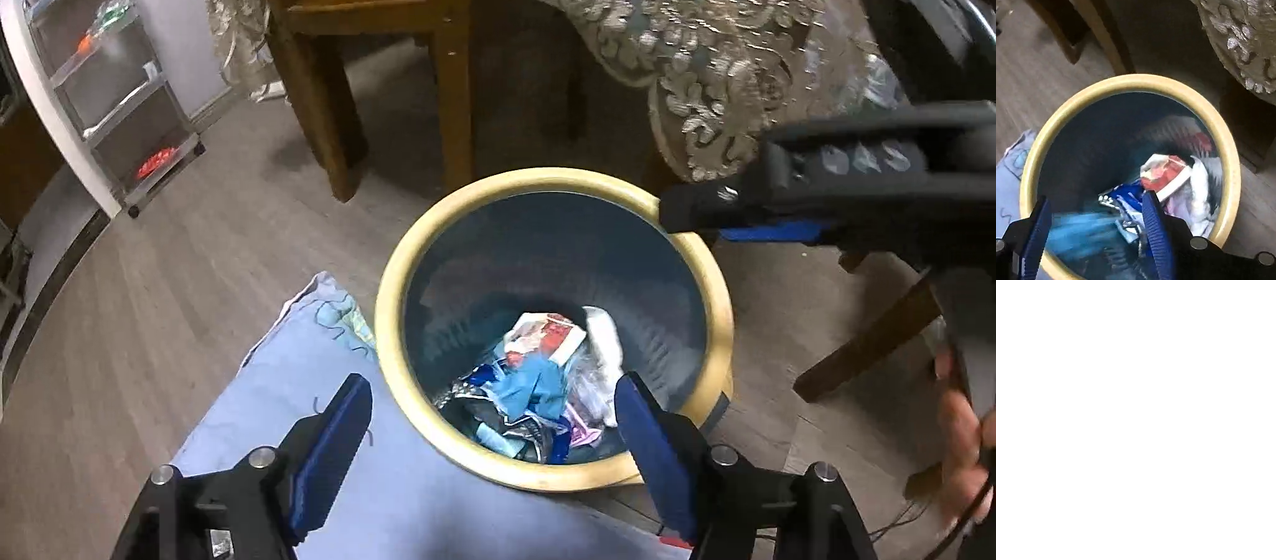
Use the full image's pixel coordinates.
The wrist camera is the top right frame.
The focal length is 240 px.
**Question:** Estimate the distance from the camera to point (1145,101).
(1) 30.0 centimetres
(2) 59.2 centimetres
**Answer:** (1) 30.0 centimetres

**Question:** What's the camera-distance offset of point (1074,187) beyond point (1043,217)?
(1) 13.1 centimetres
(2) 6.6 centimetres
(3) 3.3 centimetres
(4) 26.0 centimetres
**Answer:** (4) 26.0 centimetres

**Question:** please estimate depth for the bin at pixel (1136,82)
(1) 27.6 centimetres
(2) 54.0 centimetres
(3) 105.5 centimetres
**Answer:** (1) 27.6 centimetres

**Question:** How far is point (1214,43) from me, looking through this camera?
(1) 40.0 centimetres
(2) 20.7 centimetres
**Answer:** (2) 20.7 centimetres

**Question:** From this vantage point, how far off is point (1236,163)?
(1) 32.4 centimetres
(2) 13.0 centimetres
(3) 20.6 centimetres
**Answer:** (3) 20.6 centimetres

**Question:** Looking at this photo, what's the depth of point (1202,221)?
(1) 22.6 centimetres
(2) 37.6 centimetres
(3) 13.6 centimetres
**Answer:** (2) 37.6 centimetres

